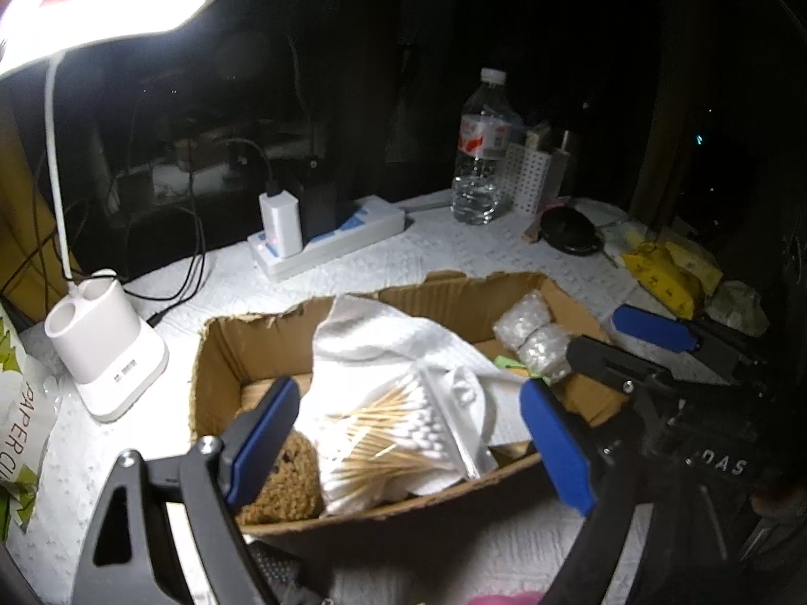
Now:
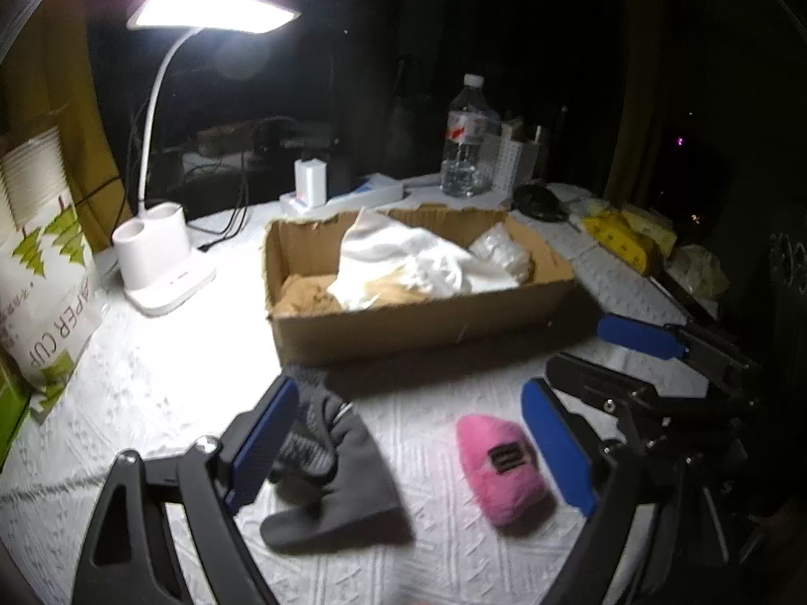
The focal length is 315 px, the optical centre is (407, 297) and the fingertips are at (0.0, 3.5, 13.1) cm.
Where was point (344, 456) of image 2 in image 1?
out of view
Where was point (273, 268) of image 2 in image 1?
[214, 387]
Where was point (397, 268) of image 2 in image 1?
[392, 391]
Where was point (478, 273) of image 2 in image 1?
[505, 382]
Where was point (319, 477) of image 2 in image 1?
out of view
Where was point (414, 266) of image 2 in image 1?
[417, 390]
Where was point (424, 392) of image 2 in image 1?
[427, 561]
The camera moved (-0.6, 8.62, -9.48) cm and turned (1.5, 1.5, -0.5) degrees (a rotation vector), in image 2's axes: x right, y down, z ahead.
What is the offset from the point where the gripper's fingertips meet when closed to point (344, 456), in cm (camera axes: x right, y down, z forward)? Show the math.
Match in image 1: out of view, so can't triangulate
Estimated depth ≈ 15.7 cm
Right of the camera ≈ -3.5 cm
Down from the camera ≈ 8.8 cm
Offset = (right, down, depth) − fingertips = (-3.5, 8.8, 15.7) − (0.0, 3.5, 13.1) = (-3.5, 5.3, 2.6) cm
Between the fingers? no
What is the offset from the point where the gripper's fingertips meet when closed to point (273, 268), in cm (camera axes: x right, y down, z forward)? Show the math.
Match in image 1: (214, 387)
Lens distortion: too large to triangulate
Estimated depth ≈ 24.8 cm
Right of the camera ≈ -11.3 cm
Down from the camera ≈ -2.4 cm
Offset = (right, down, depth) − fingertips = (-11.3, -2.4, 24.8) − (0.0, 3.5, 13.1) = (-11.3, -5.9, 11.7) cm
Between the fingers? no
